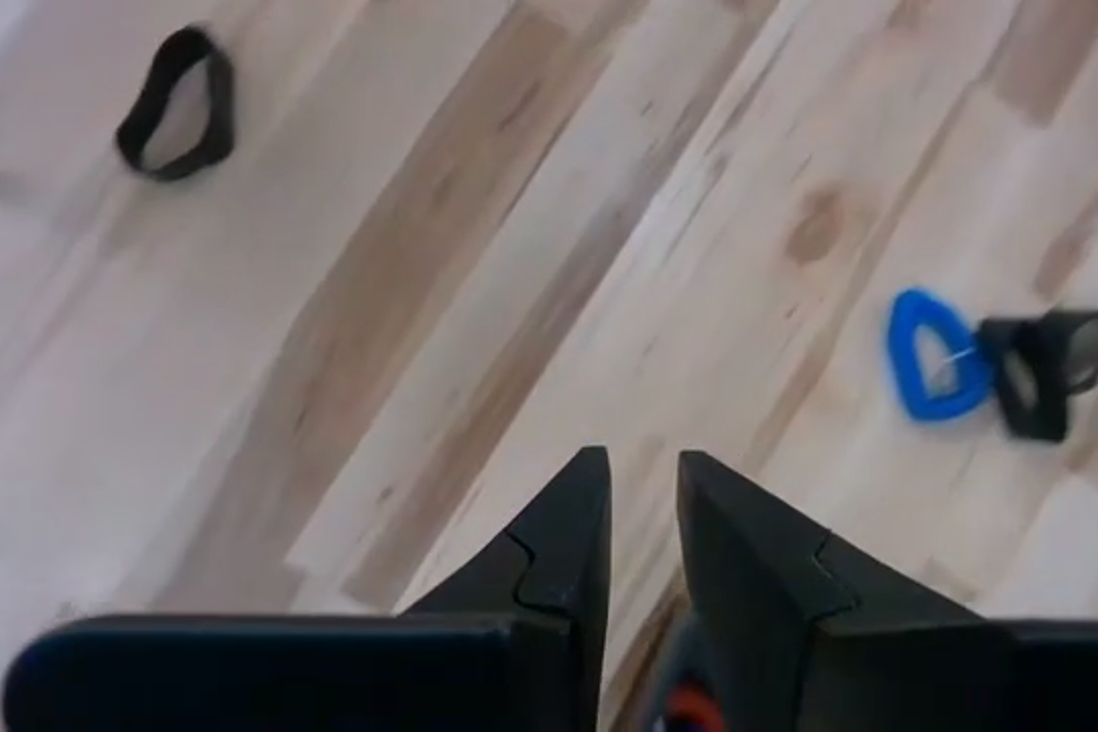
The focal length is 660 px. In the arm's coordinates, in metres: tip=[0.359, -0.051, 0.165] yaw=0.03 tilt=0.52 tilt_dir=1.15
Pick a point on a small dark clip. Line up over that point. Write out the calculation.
Small dark clip: pixel (1048, 354)
Where the gripper would land: (514, 465)
Offset right in the image ~ 0.219 m
Offset up in the image ~ 0.044 m
Image right, in the arm's axes = (cos(yaw), sin(yaw)) = (cos(0.03), sin(0.03)) = (1.000, 0.030)
Image up, in the arm's axes = (-sin(yaw), cos(yaw)) = (-0.030, 1.000)
Move = offset right * image right + offset up * image up = 0.219 * (1.000, 0.030) + 0.044 * (-0.030, 1.000) = (0.218, 0.051) m
New position = tip + move = (0.359, -0.051) + (0.218, 0.051) = (0.577, 0.000) m
Distance to move = sqrt(0.218**2 + 0.051**2) = 0.224 m
Lined up before moving (within 0.02 m)? 0.224 >= 0.02, so no
